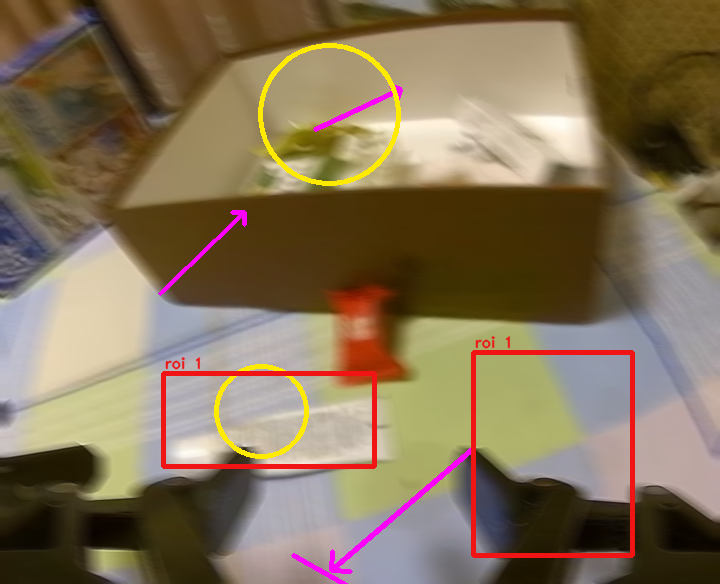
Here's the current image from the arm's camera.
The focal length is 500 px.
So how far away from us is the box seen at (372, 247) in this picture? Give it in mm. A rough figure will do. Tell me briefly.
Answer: Roughly 305 mm.
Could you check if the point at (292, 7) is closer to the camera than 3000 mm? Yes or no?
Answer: yes
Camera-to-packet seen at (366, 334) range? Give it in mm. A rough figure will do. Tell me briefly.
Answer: 326 mm, roughly.
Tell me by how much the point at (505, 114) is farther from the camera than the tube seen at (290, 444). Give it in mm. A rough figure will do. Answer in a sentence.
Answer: That's about 123 mm.
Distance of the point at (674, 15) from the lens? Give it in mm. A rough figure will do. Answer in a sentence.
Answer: It's about 617 mm away.
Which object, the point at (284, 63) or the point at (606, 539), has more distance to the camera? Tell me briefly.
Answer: The point at (284, 63).
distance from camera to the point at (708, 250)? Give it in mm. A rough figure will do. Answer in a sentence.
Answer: I'd estimate 320 mm.
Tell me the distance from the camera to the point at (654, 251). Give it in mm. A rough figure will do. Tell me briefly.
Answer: Maybe 335 mm.
